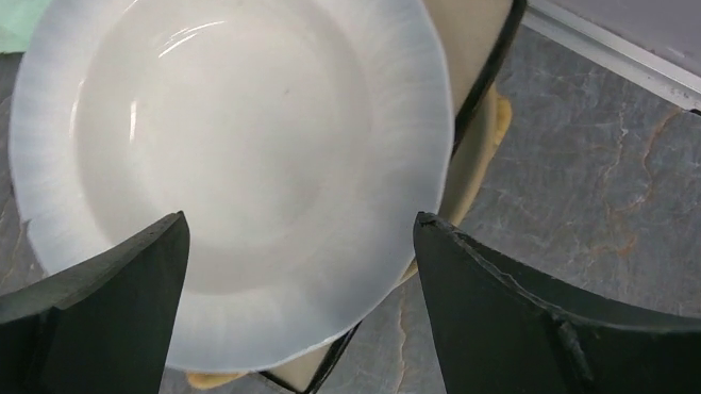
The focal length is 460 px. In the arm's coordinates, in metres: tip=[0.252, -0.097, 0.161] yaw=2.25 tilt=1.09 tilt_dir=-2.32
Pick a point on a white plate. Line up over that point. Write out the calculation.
White plate: at (230, 97)
Spot straight below the gripper: (330, 229)
Error right in the image ≈ -0.046 m
Error up in the image ≈ 0.062 m
Image right, in the arm's axes = (cos(yaw), sin(yaw)) = (cos(2.25), sin(2.25)) = (-0.628, 0.778)
Image up, in the arm's axes = (-sin(yaw), cos(yaw)) = (-0.778, -0.628)
Move = error right × image right + error up × image up = -0.046 × (-0.628, 0.778) + 0.062 × (-0.778, -0.628) = (-0.019, -0.075) m
New position = tip + move = (0.252, -0.097) + (-0.019, -0.075) = (0.233, -0.172) m
Distance to move = √((-0.019)² + (-0.075)²) = 0.077 m
Lined up already (within 0.02 m)? 0.077 ≥ 0.02, so no
